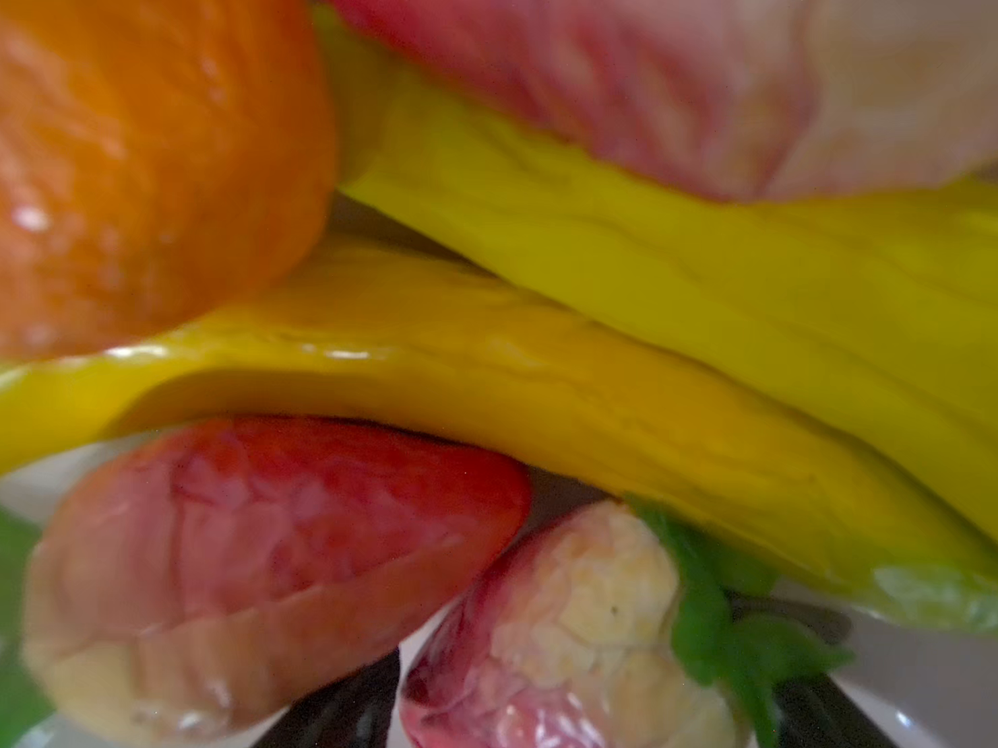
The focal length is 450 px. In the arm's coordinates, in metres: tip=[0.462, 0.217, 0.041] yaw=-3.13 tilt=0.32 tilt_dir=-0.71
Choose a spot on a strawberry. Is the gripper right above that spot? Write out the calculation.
Strawberry: pixel (575, 613)
Where the gripper would land: (559, 648)
Gap right in the picture ≈ 0.007 m
Gap up in the picture ≈ 0.024 m
Picture right, in the arm's axes = (cos(yaw), sin(yaw)) = (cos(-3.13), sin(-3.13)) = (-1.000, -0.012)
Picture up, in the arm's axes = (-sin(yaw), cos(yaw)) = (0.012, -1.000)
Move = gap right × picture right + gap up × picture up = 0.007 × (-1.000, -0.012) + 0.024 × (0.012, -1.000) = (-0.007, -0.024) m
Goal = tip + move = (0.462, 0.217) + (-0.007, -0.024) = (0.455, 0.193) m
Length of the move = √((-0.007)² + (-0.024)²) = 0.025 m
Lined up (within 0.02 m)? 0.025 ≥ 0.02, so no
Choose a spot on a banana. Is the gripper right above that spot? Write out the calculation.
Banana: pixel (534, 389)
Where the gripper would land: (559, 648)
Gap right in the picture ≈ 0.001 m
Gap up in the picture ≈ 0.056 m
Picture right, in the arm's axes = (cos(yaw), sin(yaw)) = (cos(-3.13), sin(-3.13)) = (-1.000, -0.012)
Picture up, in the arm's axes = (-sin(yaw), cos(yaw)) = (0.012, -1.000)
Move = gap right × picture right + gap up × picture up = 0.001 × (-1.000, -0.012) + 0.056 × (0.012, -1.000) = (0.000, -0.056) m
Goal = tip + move = (0.462, 0.217) + (0.000, -0.056) = (0.462, 0.161) m
Length of the move = √(0.000² + (-0.056)²) = 0.056 m
Lined up (within 0.02 m)? 0.056 ≥ 0.02, so no
